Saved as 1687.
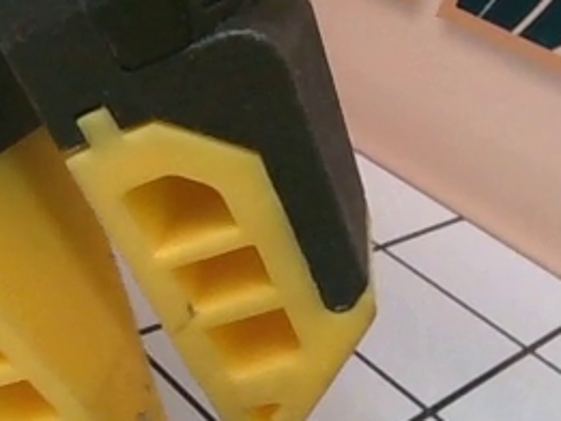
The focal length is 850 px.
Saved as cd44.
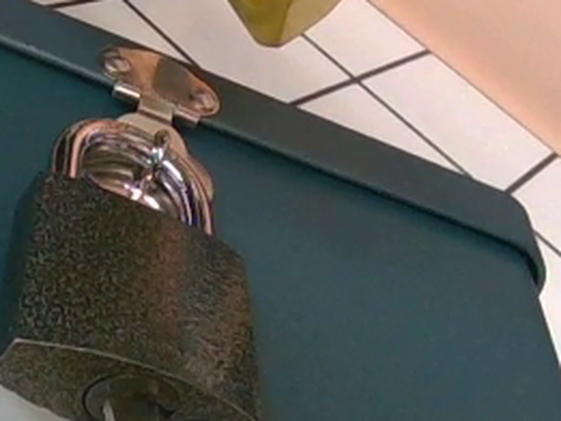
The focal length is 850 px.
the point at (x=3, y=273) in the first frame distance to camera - 10.7 cm
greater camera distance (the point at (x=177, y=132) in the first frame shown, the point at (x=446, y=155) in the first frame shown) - the point at (x=446, y=155) in the first frame shown
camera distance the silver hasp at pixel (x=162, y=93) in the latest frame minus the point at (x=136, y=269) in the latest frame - 4.2 cm
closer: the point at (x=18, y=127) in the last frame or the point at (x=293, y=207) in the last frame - the point at (x=18, y=127) in the last frame
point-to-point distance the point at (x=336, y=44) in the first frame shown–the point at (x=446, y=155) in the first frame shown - 12.6 cm
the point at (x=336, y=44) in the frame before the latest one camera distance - 68.2 cm
